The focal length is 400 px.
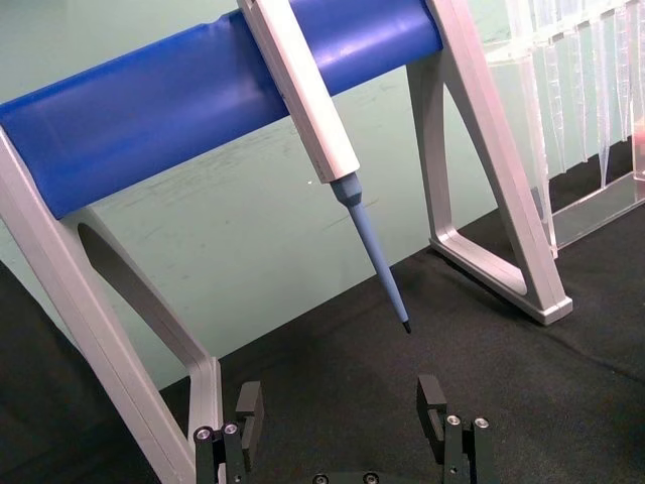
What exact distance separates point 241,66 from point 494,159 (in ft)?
0.559

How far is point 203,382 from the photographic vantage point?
374mm

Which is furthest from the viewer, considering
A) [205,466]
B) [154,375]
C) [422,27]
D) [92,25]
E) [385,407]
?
[154,375]

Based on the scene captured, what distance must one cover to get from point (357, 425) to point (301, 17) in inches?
10.56

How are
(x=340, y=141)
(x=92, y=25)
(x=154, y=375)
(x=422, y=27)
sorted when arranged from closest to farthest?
1. (x=340, y=141)
2. (x=422, y=27)
3. (x=92, y=25)
4. (x=154, y=375)

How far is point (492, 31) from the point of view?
721mm

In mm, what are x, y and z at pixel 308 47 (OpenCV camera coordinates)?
(-8, -101, 212)

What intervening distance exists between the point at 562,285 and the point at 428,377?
0.209 metres

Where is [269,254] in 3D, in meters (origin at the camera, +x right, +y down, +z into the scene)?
(-0.098, 0.033, 0.712)

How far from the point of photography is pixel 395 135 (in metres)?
0.726

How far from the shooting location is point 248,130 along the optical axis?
0.239 m

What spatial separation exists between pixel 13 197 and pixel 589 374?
353 millimetres

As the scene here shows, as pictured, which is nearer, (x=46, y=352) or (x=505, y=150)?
(x=505, y=150)

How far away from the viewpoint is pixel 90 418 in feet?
1.939

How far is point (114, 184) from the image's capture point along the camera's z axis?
227 millimetres

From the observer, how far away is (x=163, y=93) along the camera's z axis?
8.89 inches

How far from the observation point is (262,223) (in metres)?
0.690

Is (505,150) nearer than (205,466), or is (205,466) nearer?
(205,466)

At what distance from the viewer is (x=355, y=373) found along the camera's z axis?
1.056 feet

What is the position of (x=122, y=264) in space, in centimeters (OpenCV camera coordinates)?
(-14.9, 2.1, 29.2)

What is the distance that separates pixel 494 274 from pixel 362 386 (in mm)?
148

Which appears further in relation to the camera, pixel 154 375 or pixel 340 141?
pixel 154 375

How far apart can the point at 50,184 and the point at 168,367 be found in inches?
22.08
